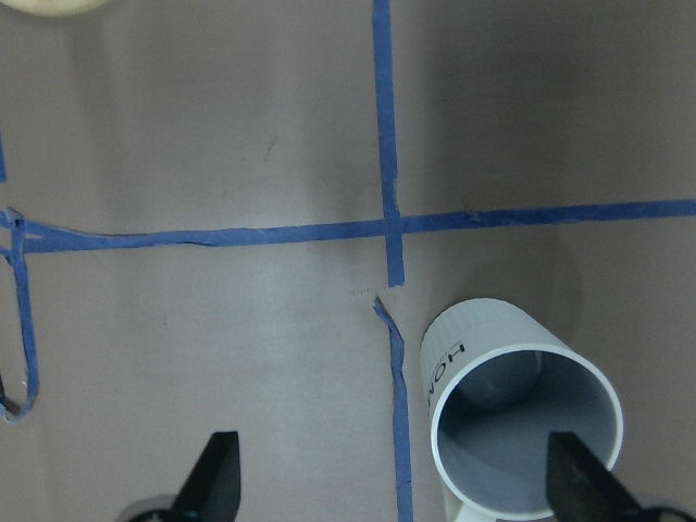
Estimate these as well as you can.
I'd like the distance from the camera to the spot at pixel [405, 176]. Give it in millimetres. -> The spot at pixel [405, 176] sits about 297mm away.
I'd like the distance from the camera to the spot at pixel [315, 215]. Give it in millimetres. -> The spot at pixel [315, 215] sits about 303mm away.
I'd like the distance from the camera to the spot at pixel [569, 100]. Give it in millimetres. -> The spot at pixel [569, 100] sits about 285mm away.
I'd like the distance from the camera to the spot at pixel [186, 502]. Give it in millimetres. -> The spot at pixel [186, 502] sits about 110mm away.
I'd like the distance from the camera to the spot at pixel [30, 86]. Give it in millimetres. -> The spot at pixel [30, 86] sits about 297mm away.
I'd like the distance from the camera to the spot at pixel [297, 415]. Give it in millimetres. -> The spot at pixel [297, 415] sits about 325mm away.
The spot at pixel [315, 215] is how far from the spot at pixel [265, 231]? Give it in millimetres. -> Just about 32mm.
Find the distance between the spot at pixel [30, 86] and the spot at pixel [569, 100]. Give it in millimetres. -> I'd say 313mm.
